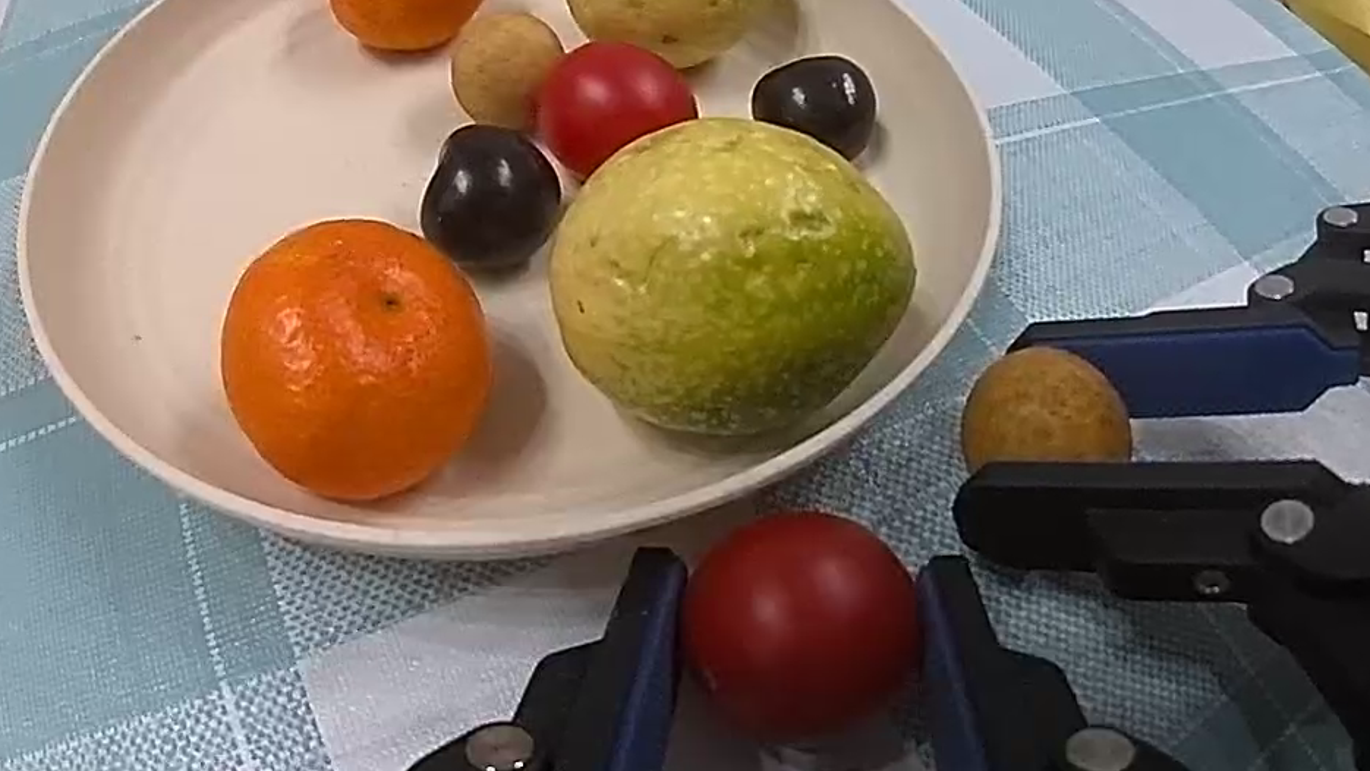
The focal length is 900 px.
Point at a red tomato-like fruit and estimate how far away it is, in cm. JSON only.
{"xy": [803, 613], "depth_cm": 10.3}
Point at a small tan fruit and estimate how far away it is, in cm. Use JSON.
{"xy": [1039, 408], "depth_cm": 13.1}
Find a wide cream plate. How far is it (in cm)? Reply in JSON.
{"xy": [233, 116], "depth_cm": 17.4}
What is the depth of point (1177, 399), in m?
0.14
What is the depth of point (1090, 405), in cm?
13.1
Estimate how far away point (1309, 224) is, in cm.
23.2
